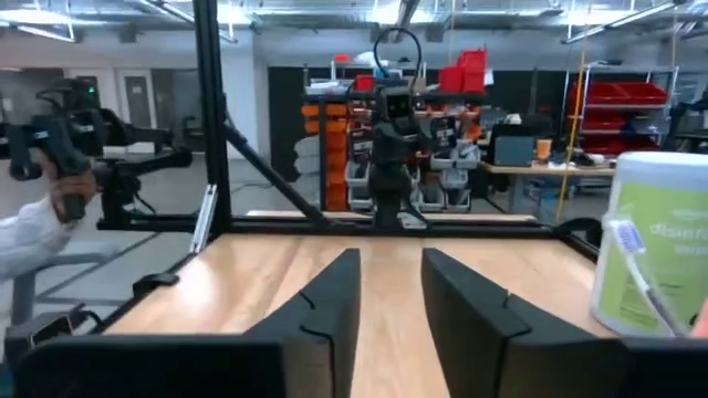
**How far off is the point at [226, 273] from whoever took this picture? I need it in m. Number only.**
0.581

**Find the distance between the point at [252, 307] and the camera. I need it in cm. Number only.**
48.0

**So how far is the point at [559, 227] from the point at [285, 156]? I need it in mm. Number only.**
4016

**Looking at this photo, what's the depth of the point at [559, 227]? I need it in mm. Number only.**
746

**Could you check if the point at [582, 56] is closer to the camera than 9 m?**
yes

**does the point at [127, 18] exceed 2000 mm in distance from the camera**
yes

